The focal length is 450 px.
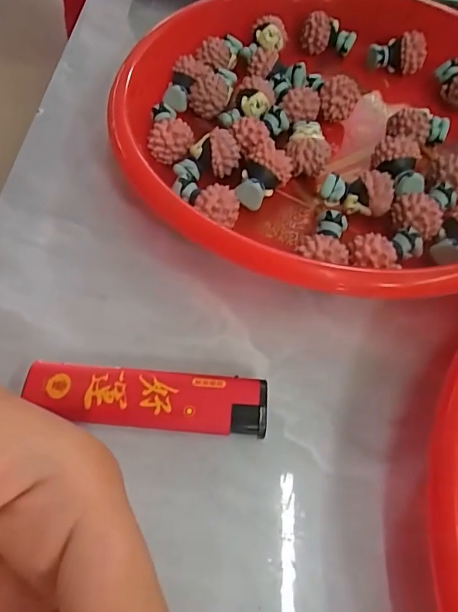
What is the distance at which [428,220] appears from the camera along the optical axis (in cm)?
17.5

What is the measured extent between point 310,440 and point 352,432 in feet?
0.05

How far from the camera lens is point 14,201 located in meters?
0.19

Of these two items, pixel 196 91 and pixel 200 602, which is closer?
pixel 200 602

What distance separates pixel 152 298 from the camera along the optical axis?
0.17 m

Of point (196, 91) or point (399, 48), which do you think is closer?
point (196, 91)

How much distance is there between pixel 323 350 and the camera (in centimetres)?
16.4

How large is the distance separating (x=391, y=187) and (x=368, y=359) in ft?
0.23

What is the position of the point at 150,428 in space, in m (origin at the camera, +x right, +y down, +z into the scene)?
(-0.025, 0.039, 0.145)

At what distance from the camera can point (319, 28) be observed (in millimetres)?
242

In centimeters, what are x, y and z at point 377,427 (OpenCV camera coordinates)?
(5.0, 4.1, 15.2)

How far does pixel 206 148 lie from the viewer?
0.618 feet

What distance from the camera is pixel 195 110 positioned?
0.22 metres

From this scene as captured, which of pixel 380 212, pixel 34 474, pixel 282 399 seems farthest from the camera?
pixel 380 212

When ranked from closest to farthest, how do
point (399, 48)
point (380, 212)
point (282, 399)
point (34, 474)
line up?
1. point (34, 474)
2. point (282, 399)
3. point (380, 212)
4. point (399, 48)

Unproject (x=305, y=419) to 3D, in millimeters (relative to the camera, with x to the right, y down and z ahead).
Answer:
(26, 38, 151)

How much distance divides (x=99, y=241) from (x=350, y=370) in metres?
0.11

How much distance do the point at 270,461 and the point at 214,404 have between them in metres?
0.03

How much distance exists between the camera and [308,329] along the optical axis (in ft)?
0.55

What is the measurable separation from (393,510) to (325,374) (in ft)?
0.15

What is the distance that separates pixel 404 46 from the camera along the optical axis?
235 millimetres

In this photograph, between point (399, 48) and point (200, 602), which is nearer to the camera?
point (200, 602)

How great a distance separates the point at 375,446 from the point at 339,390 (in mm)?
21
